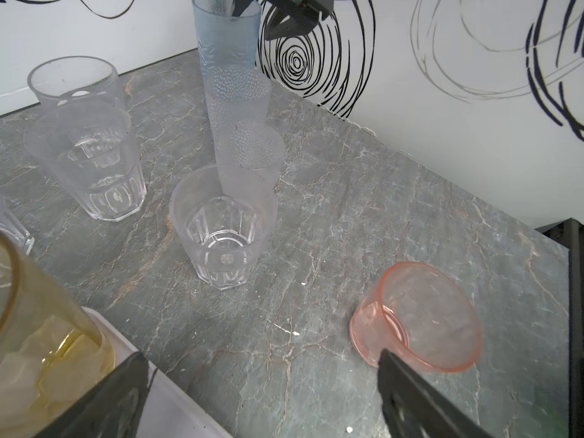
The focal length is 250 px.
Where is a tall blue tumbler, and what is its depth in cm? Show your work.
Location: (226, 28)
Edges: (197, 38), (257, 38)
Apparent size = 257 − 197 = 60 px
Real size ≈ 7.2 cm
Depth = focal length × real size / apparent size = 250 × 7.2 / 60 = 30.0 cm
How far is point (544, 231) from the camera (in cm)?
39.1
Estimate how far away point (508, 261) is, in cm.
31.0
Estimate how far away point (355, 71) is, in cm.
44.4
